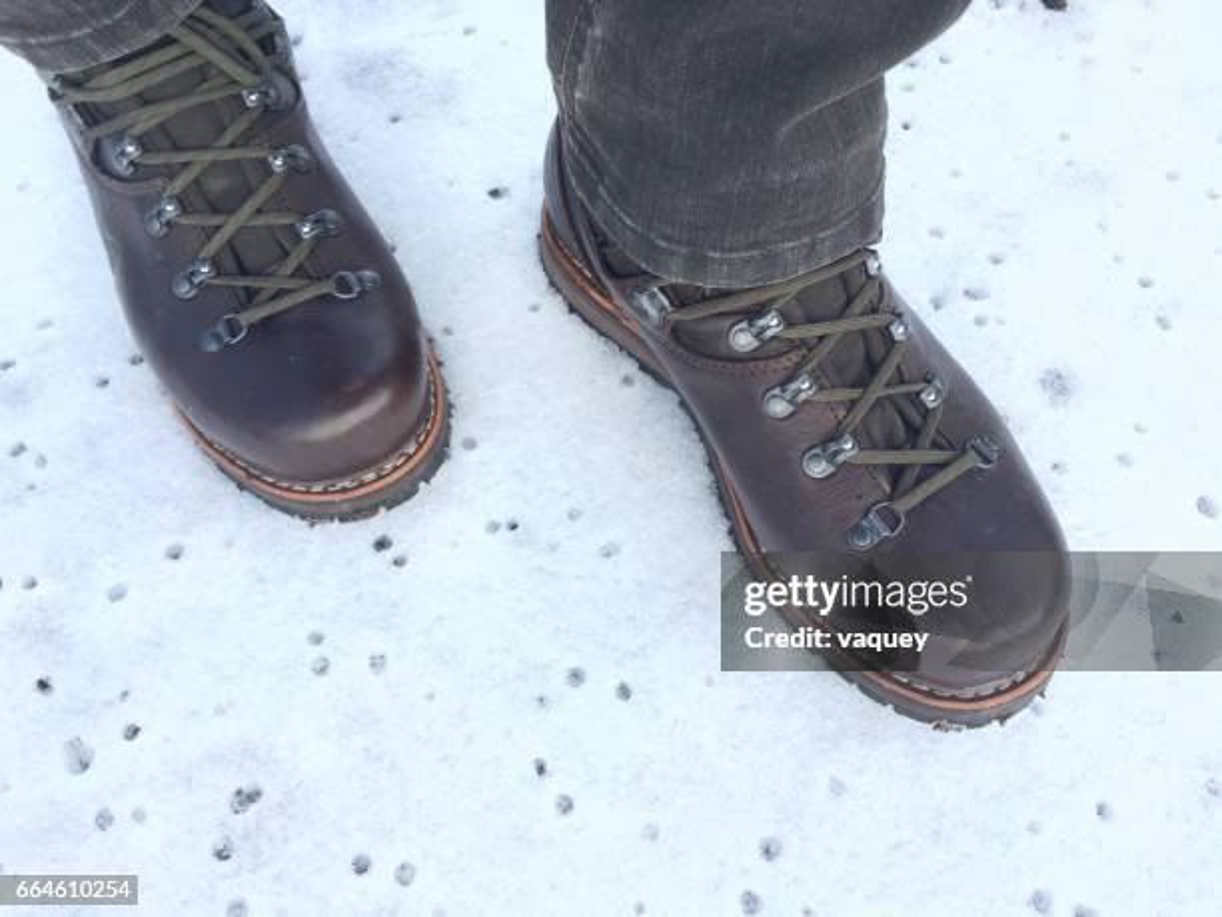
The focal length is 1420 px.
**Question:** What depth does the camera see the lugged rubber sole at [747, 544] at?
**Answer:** 23.6 inches

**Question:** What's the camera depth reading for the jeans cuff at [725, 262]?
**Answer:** 20.1 inches

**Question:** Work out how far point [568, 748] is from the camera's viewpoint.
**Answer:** 22.6 inches

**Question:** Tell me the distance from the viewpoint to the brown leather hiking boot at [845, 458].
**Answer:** 22.0 inches

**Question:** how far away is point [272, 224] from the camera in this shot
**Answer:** 23.1 inches

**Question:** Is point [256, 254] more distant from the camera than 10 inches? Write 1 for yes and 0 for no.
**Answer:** 1

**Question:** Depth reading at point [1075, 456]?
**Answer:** 24.9 inches

